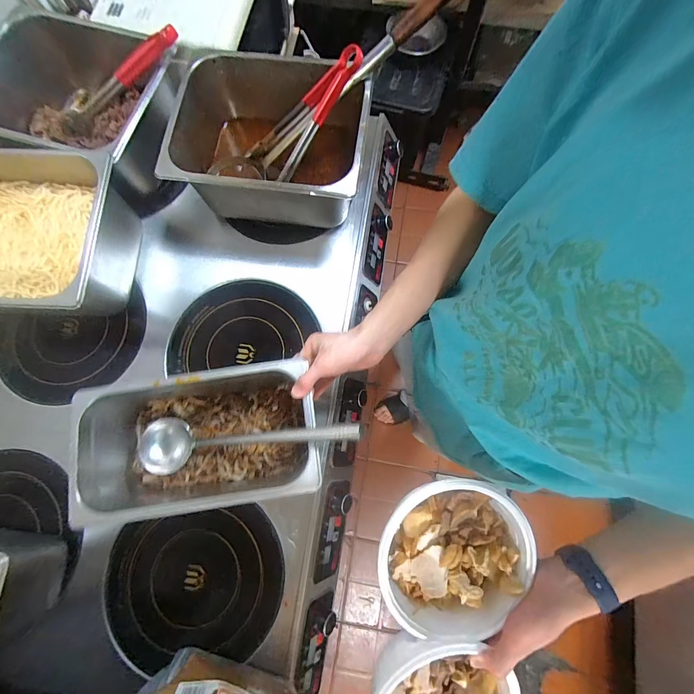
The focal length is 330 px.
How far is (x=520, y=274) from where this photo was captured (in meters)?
0.264

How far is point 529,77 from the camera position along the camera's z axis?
0.270m

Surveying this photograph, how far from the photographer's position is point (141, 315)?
0.661 metres

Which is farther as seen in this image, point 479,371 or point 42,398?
point 42,398

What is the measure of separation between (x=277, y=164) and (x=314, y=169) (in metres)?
0.090

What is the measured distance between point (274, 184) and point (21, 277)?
0.446 m

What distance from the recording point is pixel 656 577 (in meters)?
0.330

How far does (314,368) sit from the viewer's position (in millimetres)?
420

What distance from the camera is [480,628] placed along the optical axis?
36.0 centimetres

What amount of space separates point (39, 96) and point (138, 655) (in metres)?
1.109

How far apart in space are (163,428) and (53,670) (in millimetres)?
393

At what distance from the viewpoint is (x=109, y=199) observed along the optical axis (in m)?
0.582

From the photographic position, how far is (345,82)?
55.9 cm

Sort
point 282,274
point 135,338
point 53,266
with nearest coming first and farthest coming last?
point 53,266, point 135,338, point 282,274

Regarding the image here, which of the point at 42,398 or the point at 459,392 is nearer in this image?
the point at 459,392

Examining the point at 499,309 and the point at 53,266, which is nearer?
the point at 499,309

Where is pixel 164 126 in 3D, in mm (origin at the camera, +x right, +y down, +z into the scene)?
(-347, -419, 634)

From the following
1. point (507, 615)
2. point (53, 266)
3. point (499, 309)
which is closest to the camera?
point (499, 309)

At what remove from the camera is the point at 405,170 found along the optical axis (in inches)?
61.63

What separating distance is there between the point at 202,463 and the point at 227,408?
0.299 feet

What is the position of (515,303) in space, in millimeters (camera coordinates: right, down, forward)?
(139, -36, 274)

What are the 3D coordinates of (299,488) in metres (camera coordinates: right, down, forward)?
(-0.060, 0.179, 0.422)
